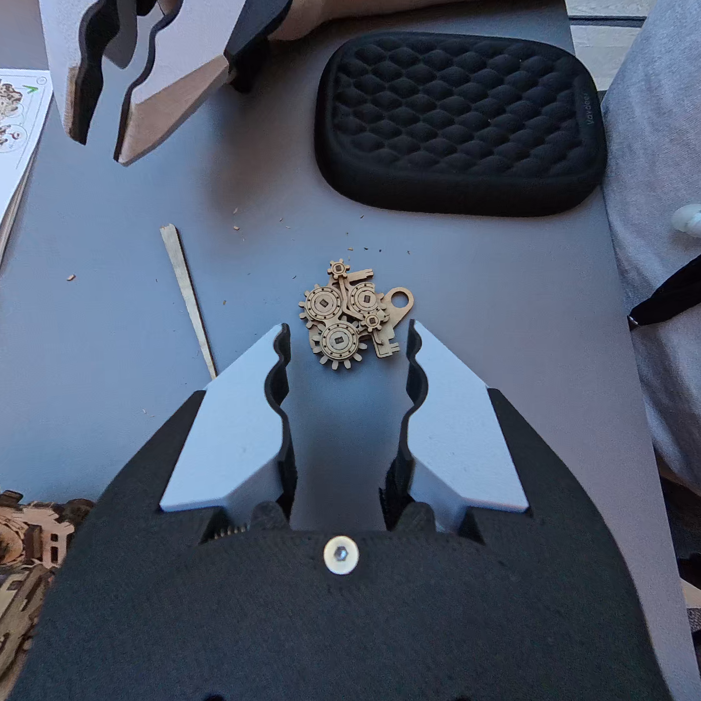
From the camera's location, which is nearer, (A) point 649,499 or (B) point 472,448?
(B) point 472,448

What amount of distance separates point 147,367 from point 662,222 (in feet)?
0.952

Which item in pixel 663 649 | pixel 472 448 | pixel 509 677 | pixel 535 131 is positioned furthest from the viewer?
pixel 535 131

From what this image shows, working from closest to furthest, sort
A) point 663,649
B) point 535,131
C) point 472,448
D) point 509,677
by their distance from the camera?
point 509,677 < point 472,448 < point 663,649 < point 535,131

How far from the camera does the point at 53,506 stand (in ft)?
0.353

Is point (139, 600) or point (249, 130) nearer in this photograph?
point (139, 600)

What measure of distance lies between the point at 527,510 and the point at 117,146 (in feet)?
0.640

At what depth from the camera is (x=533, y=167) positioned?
0.566ft

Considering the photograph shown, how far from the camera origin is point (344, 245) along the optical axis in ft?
0.589

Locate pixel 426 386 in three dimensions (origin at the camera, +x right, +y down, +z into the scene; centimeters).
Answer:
(2.4, 1.1, 9.2)

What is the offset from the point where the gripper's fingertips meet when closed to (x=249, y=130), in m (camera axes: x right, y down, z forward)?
(-0.067, -0.133, 0.044)

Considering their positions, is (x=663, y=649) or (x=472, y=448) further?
(x=663, y=649)

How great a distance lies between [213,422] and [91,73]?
151 mm

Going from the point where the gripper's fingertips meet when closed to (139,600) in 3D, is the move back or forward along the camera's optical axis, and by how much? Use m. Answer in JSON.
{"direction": "back", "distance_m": 0.107}

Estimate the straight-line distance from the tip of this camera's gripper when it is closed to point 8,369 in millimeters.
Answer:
183

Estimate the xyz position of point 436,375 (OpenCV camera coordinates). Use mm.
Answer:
(28, 8, 97)

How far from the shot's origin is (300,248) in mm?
178

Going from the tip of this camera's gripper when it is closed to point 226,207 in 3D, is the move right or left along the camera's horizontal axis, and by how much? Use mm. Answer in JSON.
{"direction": "left", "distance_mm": 77}

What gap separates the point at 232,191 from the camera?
186 millimetres

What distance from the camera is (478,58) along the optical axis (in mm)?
191

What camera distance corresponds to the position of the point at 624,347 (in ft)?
0.557

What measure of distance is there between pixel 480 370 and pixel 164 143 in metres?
0.244

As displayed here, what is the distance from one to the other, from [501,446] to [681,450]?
183mm

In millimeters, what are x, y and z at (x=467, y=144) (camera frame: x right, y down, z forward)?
(70, -123, 176)

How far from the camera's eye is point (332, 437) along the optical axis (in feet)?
0.506

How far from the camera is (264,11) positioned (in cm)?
12.7

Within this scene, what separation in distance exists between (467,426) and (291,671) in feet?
0.197
